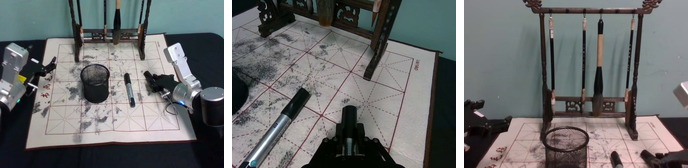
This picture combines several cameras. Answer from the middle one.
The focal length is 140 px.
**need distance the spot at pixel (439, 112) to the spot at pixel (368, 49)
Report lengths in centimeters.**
17.7

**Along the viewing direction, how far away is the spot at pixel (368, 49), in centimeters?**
30.2

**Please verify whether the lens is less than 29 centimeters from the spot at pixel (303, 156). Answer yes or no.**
Yes

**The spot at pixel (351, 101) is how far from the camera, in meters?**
0.214

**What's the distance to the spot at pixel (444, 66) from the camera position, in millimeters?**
272

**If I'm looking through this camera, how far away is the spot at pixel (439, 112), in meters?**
0.206

